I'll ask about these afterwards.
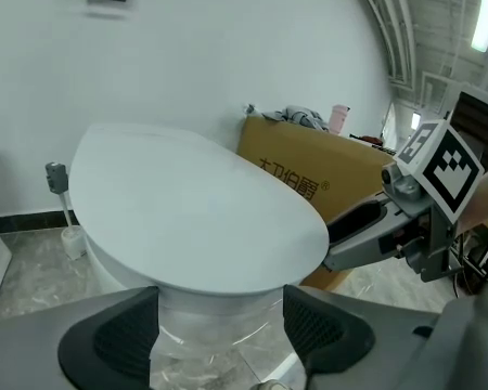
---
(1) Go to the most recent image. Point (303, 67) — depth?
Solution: ~101.1cm
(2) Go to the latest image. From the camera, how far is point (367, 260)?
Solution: ~13.6cm
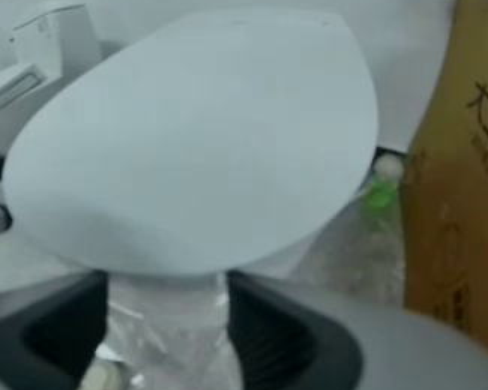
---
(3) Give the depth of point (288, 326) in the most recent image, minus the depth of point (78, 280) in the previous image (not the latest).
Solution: -29.7cm
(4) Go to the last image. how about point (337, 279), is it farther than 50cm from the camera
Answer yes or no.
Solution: yes
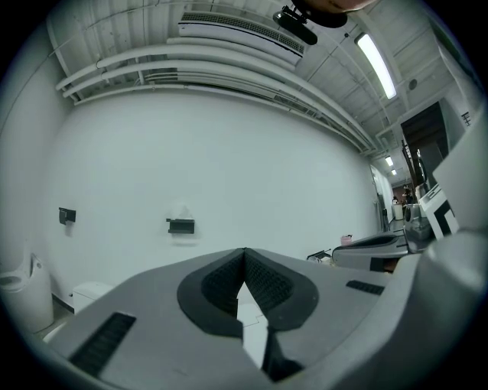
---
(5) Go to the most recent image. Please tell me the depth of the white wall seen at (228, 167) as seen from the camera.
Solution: ~94.4cm
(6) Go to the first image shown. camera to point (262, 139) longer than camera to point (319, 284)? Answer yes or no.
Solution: yes
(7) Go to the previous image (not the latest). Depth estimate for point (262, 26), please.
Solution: ~37.0cm
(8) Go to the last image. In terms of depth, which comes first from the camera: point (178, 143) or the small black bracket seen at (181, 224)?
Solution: the small black bracket seen at (181, 224)
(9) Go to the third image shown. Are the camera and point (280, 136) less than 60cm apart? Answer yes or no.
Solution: no
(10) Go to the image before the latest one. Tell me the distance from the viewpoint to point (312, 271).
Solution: ~61.2cm
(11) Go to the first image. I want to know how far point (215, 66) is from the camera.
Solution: ~69.0cm
